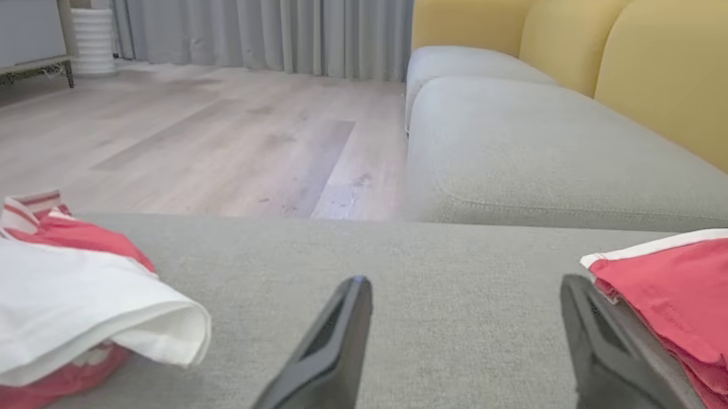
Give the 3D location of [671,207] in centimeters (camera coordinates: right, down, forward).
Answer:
(43.1, 0.1, 61.5)

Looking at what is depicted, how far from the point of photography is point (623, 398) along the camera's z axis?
6.7 centimetres

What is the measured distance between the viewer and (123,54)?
3804 millimetres

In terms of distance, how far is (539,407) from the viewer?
222 millimetres

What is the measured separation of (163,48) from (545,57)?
2763 millimetres

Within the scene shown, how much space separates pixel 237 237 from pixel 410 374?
0.217 meters

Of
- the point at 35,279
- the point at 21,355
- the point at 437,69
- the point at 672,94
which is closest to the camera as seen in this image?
the point at 21,355

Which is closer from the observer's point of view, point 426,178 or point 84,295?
point 84,295

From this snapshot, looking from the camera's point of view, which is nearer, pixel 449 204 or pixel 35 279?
pixel 35 279

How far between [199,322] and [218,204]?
4.112 feet

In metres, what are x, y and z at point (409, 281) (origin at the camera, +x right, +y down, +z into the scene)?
(0.032, 0.054, 0.340)

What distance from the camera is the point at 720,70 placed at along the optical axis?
88.3 centimetres

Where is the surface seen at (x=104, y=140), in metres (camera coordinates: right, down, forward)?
(-0.927, -0.224, 1.991)

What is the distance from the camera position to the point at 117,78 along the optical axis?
10.241 ft

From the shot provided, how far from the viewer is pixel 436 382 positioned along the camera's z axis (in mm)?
242

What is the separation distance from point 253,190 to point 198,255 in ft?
3.890

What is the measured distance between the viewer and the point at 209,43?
3.747m

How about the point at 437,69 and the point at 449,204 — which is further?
the point at 437,69

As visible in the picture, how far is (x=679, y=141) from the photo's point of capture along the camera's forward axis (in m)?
1.002

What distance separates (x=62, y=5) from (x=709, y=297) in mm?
3114

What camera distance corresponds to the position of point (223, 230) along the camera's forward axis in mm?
433

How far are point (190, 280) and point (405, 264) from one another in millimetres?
147

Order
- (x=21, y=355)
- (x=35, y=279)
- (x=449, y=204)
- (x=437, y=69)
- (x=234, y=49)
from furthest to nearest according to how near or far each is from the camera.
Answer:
(x=234, y=49) → (x=437, y=69) → (x=449, y=204) → (x=35, y=279) → (x=21, y=355)
